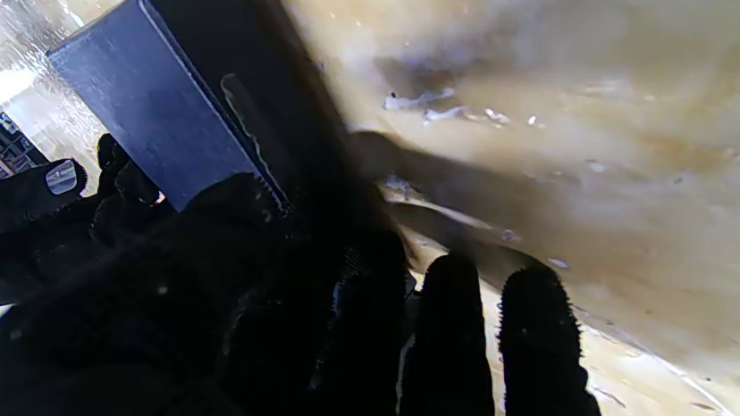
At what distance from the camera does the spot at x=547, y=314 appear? 12.8 centimeters.
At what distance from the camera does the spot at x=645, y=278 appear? 12.3 centimeters.
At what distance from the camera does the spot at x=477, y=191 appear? 13.8 centimeters.
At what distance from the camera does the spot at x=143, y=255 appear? 7.3 centimeters.
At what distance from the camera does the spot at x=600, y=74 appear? 9.5 centimeters.
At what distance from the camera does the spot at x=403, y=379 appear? 12.1 centimeters.
